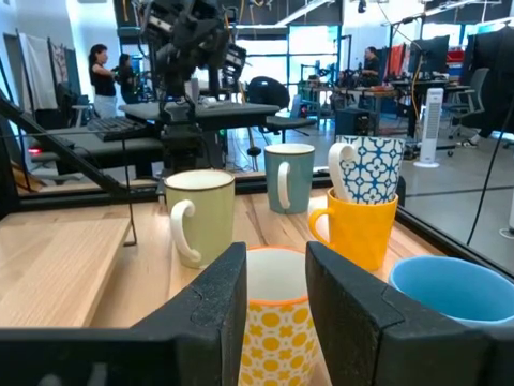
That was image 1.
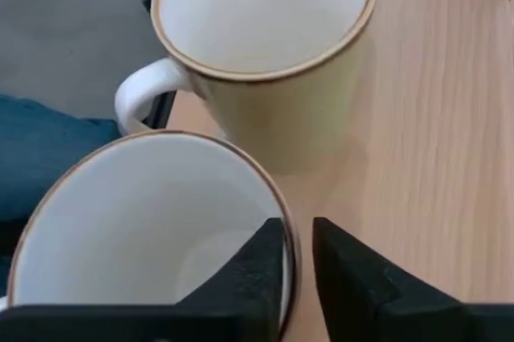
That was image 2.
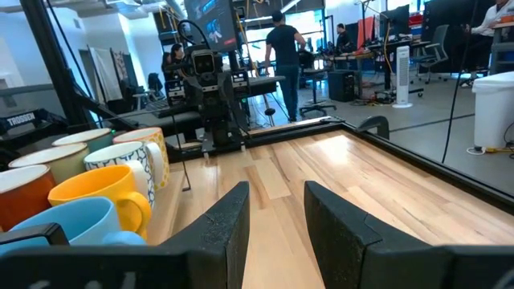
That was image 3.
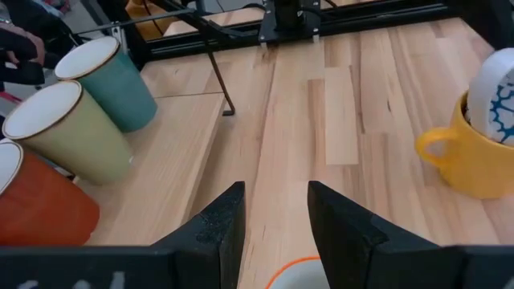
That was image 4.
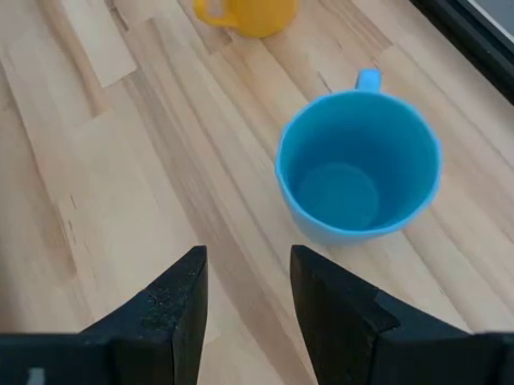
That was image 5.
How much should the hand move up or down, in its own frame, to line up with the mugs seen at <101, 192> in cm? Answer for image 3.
A correction of 8.4 centimeters down.
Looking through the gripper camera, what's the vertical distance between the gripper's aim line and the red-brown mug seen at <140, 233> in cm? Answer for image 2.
A correction of 1.6 centimeters down.
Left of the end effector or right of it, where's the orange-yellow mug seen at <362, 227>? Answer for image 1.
Going by the photo, right.
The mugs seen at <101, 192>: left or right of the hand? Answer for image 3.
The mugs seen at <101, 192>? left.
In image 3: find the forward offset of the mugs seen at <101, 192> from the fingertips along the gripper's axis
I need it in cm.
14.0 centimeters from the fingertips.
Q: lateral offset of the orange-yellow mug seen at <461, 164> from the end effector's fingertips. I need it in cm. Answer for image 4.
Maybe 19.3 centimeters to the right.
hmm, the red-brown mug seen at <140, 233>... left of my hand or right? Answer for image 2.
Left, as far as I can tell.
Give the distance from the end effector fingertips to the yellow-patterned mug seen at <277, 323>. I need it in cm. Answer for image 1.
The fingertips are 14.4 centimeters from the yellow-patterned mug seen at <277, 323>.
